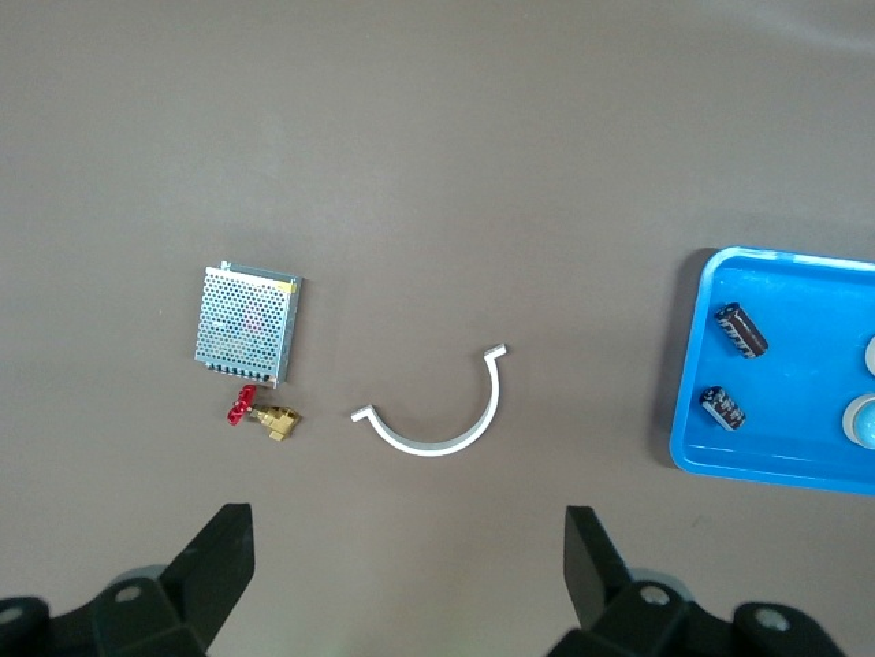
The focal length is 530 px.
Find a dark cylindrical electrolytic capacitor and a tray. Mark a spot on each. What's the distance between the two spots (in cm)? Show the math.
Dark cylindrical electrolytic capacitor: at (733, 320), depth ≈ 58.6 cm
Tray: at (810, 304), depth ≈ 60.8 cm
Offset across the image ≈ 10.4 cm
Depth offset = 60.8 - 58.6 = 2.2 cm
Distance = √(offset across the image² + depth offset²) = √(10.4² + 2.2²) = 10.6 cm
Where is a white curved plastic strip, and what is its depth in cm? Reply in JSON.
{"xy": [402, 444], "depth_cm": 63.1}
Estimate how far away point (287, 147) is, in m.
0.61
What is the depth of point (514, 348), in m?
0.63
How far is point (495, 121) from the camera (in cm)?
59.4
